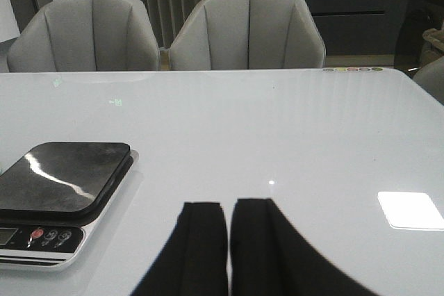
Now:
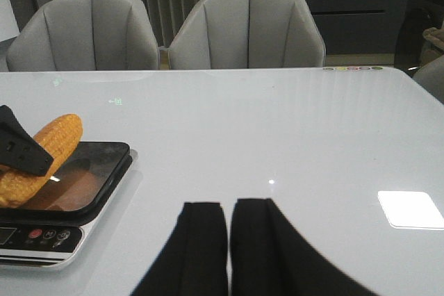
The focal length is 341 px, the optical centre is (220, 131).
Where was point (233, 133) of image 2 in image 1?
[233, 133]
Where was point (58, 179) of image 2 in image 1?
[58, 180]
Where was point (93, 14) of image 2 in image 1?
[93, 15]
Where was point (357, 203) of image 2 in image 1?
[357, 204]
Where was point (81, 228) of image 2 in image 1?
[82, 228]
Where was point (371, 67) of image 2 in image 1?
[371, 68]
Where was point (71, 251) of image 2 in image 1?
[73, 252]
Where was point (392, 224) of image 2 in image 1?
[392, 225]
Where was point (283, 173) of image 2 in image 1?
[284, 174]
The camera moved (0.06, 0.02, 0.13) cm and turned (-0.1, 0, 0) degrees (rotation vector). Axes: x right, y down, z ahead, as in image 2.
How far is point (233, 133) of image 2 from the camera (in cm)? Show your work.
Match in image 1: (233, 133)
Lens distortion: small
With the camera's turn undone = (233, 133) rotated by (0.1, 0, 0) degrees = (233, 132)
Shift in y = 132 - 133 = -1 px, too small to triangulate
Depth ~ 55.9 cm
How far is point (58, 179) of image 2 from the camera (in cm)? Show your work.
Match in image 1: (58, 180)
Lens distortion: small
With the camera's turn undone = (58, 180) rotated by (0.1, 0, 0) degrees = (58, 179)
Shift in x = 58 - 58 = 0 px, too small to triangulate
Depth ~ 38.9 cm
